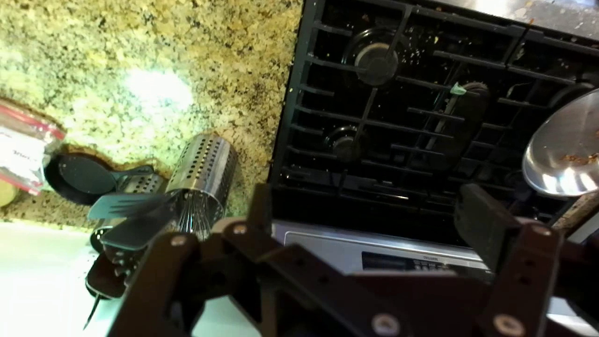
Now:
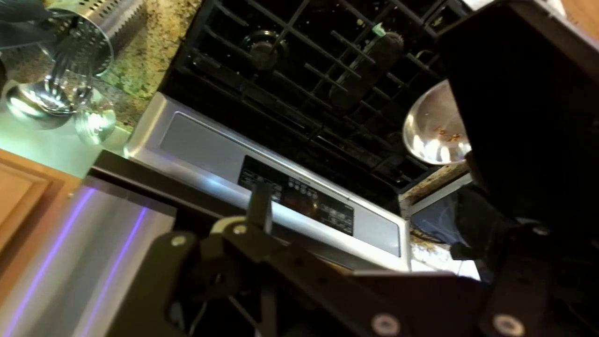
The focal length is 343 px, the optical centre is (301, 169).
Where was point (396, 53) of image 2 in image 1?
[483, 100]
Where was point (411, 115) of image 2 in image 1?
[528, 153]
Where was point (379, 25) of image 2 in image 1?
[456, 85]
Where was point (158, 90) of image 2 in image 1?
hidden
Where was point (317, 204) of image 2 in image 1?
hidden
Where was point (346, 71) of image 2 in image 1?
[434, 136]
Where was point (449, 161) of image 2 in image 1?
[595, 187]
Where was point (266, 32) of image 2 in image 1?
[343, 127]
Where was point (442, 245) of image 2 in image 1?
out of view
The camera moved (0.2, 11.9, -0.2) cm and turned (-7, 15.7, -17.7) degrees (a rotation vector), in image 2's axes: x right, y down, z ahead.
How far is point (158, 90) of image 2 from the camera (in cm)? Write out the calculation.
Same point in image 1: hidden, so can't triangulate
Estimated depth ≈ 80.9 cm
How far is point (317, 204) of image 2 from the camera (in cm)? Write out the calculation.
Same point in image 1: hidden, so can't triangulate
Estimated depth ≈ 84.0 cm
